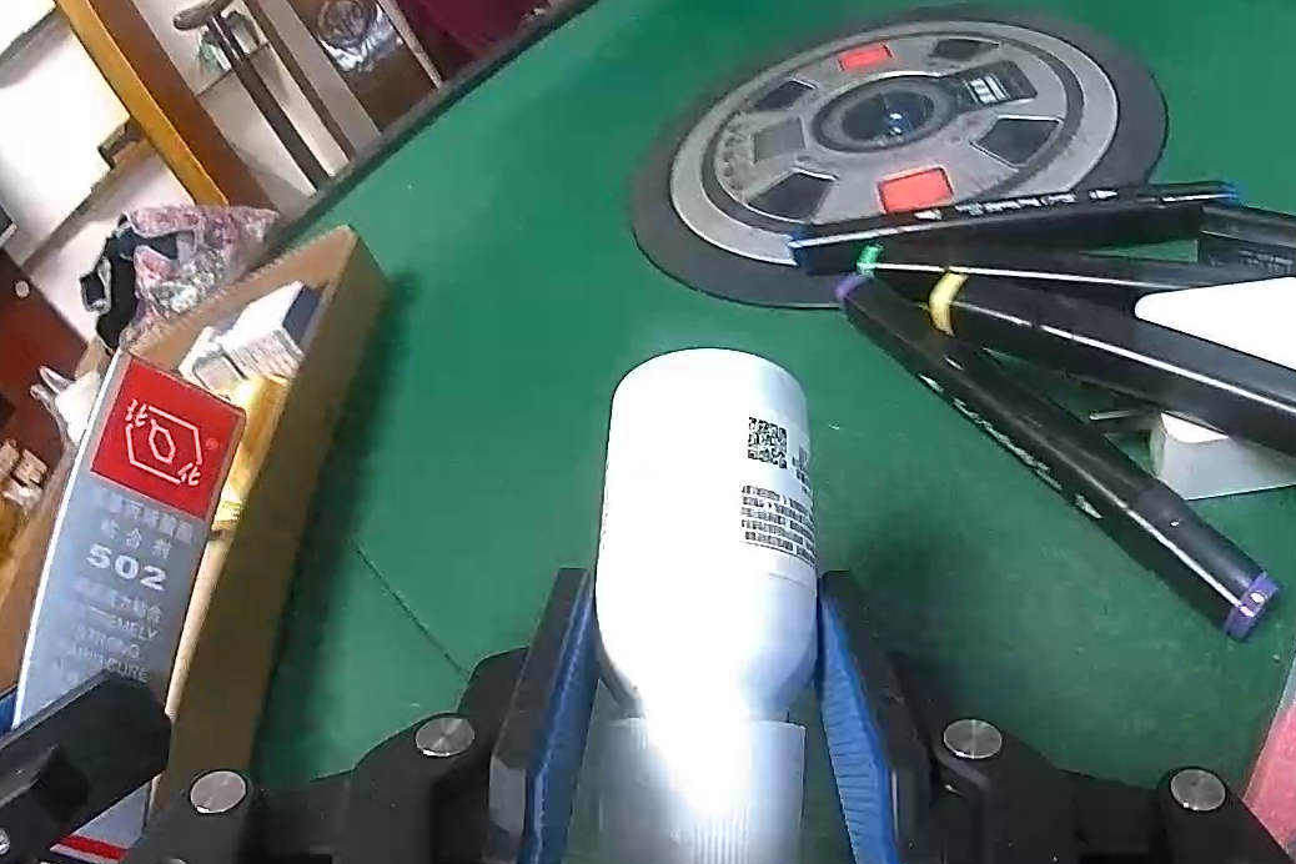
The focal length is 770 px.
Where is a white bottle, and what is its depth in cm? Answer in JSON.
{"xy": [706, 536], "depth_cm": 10.6}
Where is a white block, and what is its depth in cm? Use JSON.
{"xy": [1281, 322], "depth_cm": 14.0}
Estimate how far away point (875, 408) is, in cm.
20.5
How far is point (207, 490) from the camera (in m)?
0.11
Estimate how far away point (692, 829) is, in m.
0.09
